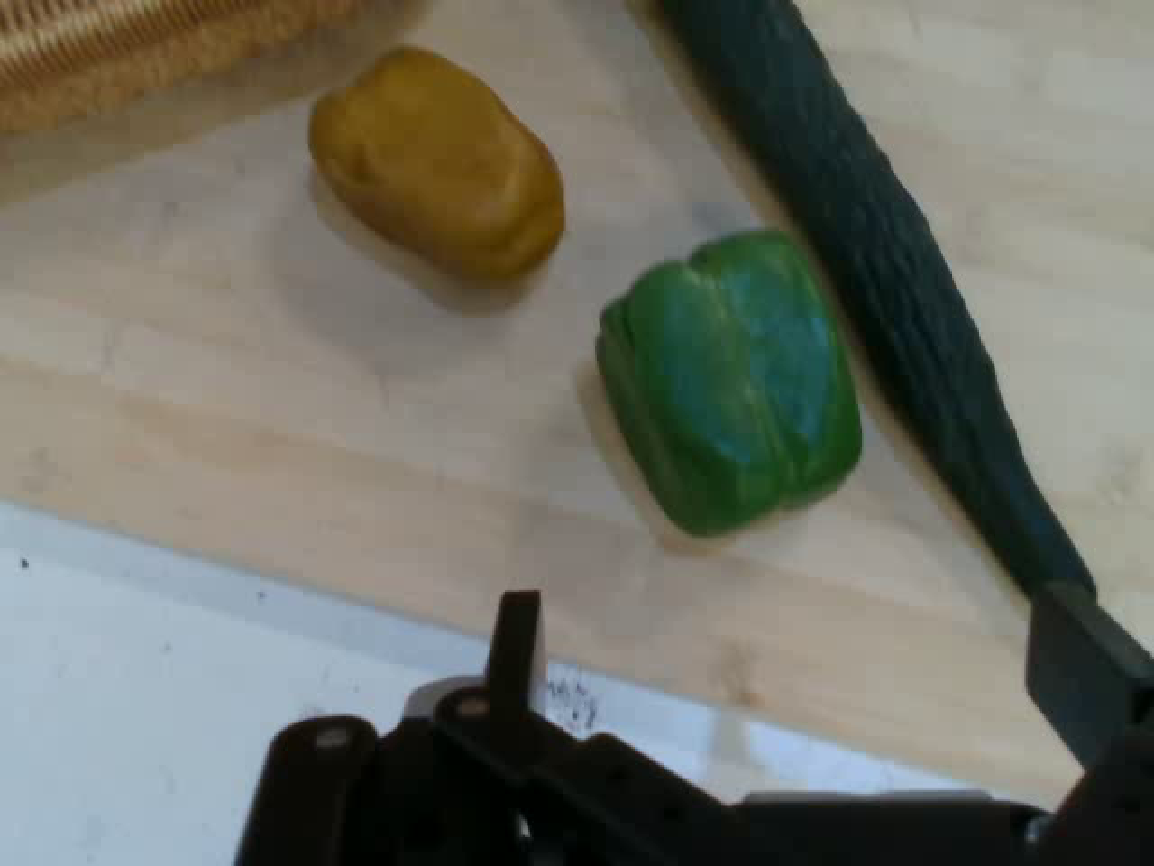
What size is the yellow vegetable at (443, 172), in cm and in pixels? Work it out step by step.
Real size ~ 8.3 cm
Opposite edges: (356, 81), (533, 266)
Apparent size = sqrt((533 - 356)**2 + (266 - 81)**2) = 256 px
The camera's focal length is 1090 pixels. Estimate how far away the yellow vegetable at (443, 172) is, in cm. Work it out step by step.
Depth = focal length * real size / apparent size = 1090 * 8.3 / 256 = 35.3 cm
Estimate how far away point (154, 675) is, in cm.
34.7
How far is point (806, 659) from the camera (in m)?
0.345
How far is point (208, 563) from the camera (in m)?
0.357
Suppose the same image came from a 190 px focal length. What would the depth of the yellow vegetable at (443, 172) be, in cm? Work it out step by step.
Depth = focal length * real size / apparent size = 190 * 8.3 / 256 = 6.2 cm
